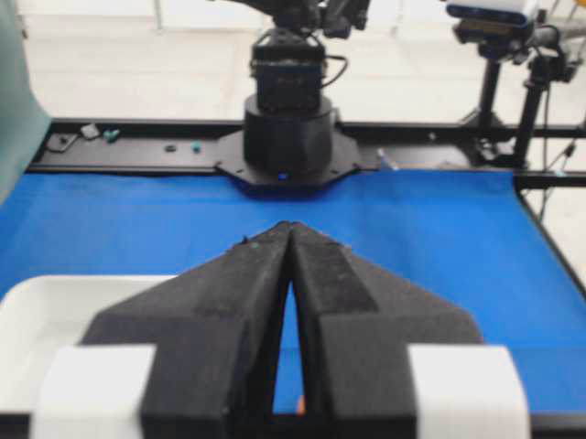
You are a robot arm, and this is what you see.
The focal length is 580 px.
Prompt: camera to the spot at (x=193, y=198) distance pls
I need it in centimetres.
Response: I'd estimate 74.5 cm.

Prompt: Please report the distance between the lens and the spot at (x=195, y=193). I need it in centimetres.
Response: The camera is 75.4 cm from the spot at (x=195, y=193).

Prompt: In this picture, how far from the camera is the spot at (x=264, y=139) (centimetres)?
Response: That's 74.5 cm.

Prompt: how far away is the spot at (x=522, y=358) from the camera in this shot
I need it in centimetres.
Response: 9.6 cm, roughly.

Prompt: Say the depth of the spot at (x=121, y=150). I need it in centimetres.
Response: 85.3 cm or so.

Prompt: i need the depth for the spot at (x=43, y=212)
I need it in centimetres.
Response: Its depth is about 71.1 cm.

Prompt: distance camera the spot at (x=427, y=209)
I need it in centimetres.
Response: Depth: 72.8 cm.

